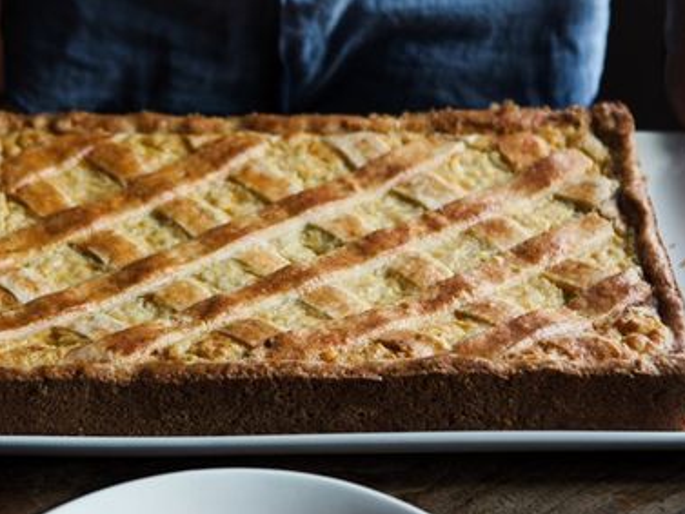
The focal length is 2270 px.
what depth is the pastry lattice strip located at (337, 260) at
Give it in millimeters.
About 1062 millimetres from the camera.
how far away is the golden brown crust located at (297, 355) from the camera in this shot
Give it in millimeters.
988 millimetres.
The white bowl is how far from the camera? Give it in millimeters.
889 millimetres from the camera.
